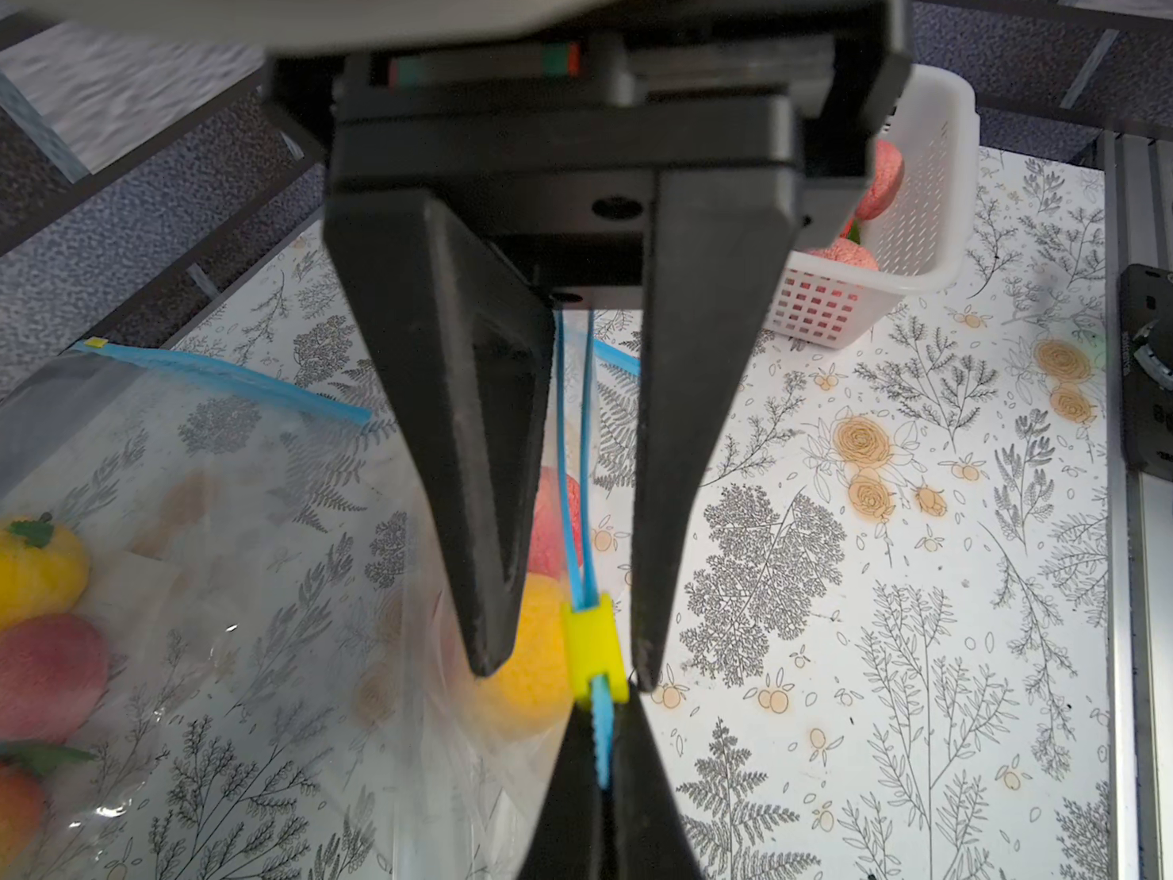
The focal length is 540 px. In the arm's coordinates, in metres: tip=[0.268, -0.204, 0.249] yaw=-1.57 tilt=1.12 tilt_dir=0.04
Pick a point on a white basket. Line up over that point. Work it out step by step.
White basket: at (831, 302)
Going straight down, the gripper lands at: (638, 790)
Error right in the image: about 0.147 m
Error up in the image: about 0.256 m
Image right, in the arm's axes = (cos(yaw), sin(yaw)) = (cos(-1.57), sin(-1.57)) = (0.001, -1.000)
Image up, in the arm's axes = (-sin(yaw), cos(yaw)) = (1.000, 0.001)
Move = error right * image right + error up * image up = 0.147 * (0.001, -1.000) + 0.256 * (1.000, 0.001) = (0.256, -0.147) m
New position = tip + move = (0.268, -0.204) + (0.256, -0.147) = (0.524, -0.351) m
Length of the move = sqrt(0.256^2 + (-0.147)^2) = 0.295 m
Lined up already (within 0.02 m)? 0.295 >= 0.02, so no
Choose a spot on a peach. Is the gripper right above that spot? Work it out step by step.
Peach: at (22, 689)
Going straight down, the gripper lands at: (638, 790)
Error right in the image: about -0.306 m
Error up in the image: about 0.037 m
Image right, in the arm's axes = (cos(yaw), sin(yaw)) = (cos(-1.57), sin(-1.57)) = (0.001, -1.000)
Image up, in the arm's axes = (-sin(yaw), cos(yaw)) = (1.000, 0.001)
Move = error right * image right + error up * image up = -0.306 * (0.001, -1.000) + 0.037 * (1.000, 0.001) = (0.037, 0.306) m
New position = tip + move = (0.268, -0.204) + (0.037, 0.306) = (0.305, 0.102) m
Length of the move = sqrt(0.037^2 + 0.306^2) = 0.308 m
Lined up (within 0.02 m)? 0.308 >= 0.02, so no
